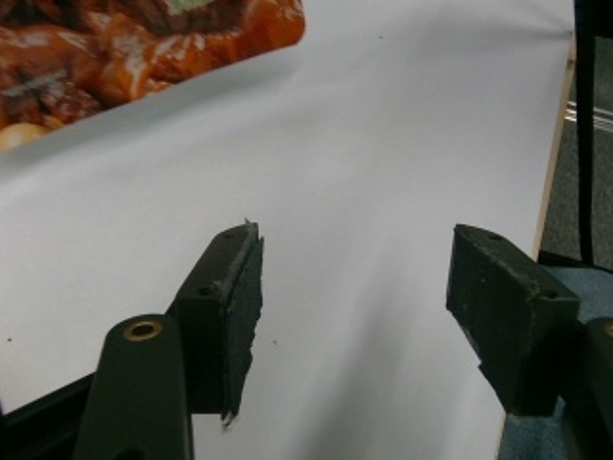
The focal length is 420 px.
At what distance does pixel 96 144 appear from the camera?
22.0cm

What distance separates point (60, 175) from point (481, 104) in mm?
225

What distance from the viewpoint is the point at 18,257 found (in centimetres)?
18.1

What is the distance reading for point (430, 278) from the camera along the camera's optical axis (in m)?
0.168

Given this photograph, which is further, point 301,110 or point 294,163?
point 301,110

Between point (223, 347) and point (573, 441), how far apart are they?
0.059 metres

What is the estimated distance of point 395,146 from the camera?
213mm

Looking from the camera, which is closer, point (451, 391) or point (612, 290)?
point (451, 391)

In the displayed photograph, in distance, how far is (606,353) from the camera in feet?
0.199

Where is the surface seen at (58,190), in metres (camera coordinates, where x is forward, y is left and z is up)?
(0.202, 0.119, 0.019)

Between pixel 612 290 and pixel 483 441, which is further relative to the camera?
pixel 612 290

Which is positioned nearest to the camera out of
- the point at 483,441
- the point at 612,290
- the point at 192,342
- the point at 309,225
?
the point at 192,342

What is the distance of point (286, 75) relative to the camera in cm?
24.9

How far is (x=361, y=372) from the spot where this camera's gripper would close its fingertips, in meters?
0.056

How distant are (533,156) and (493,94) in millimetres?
50

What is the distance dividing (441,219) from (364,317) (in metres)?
0.060

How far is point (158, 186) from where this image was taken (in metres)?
0.201

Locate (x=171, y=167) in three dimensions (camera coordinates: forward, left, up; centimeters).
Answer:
(20.9, 6.7, 3.1)

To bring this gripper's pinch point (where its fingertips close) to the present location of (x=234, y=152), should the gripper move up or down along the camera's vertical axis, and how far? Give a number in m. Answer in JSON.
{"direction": "up", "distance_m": 0.047}

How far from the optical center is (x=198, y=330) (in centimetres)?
7.1

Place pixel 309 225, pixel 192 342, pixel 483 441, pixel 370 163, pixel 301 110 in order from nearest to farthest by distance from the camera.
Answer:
pixel 192 342, pixel 483 441, pixel 309 225, pixel 370 163, pixel 301 110

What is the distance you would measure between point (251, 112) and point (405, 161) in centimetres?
8.9

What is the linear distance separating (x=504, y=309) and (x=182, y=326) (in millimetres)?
59

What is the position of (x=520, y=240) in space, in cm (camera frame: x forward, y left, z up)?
(17.8, -9.3, -0.5)

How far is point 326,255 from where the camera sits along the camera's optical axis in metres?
0.176

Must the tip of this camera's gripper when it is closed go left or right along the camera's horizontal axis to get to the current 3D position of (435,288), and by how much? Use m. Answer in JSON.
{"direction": "right", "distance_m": 0.039}

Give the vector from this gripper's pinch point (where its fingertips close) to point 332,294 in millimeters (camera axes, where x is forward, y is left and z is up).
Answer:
(53, 3, -18)
